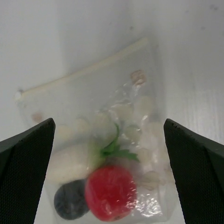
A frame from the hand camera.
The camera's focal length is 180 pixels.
### is the bag at (144, 93) left of the jaws
No

### Tell me the distance from the viewpoint to the red ball at (110, 191). Report lengths in centimetres.
About 25 centimetres from the camera.

### Tell me how much farther the gripper must advance to line up with the zipper at (83, 72). Report lengths in centimetres.
16 centimetres from the fingertips.

### Which way must you shift to be aligned with the zipper at (83, 72): left or right?
Left!

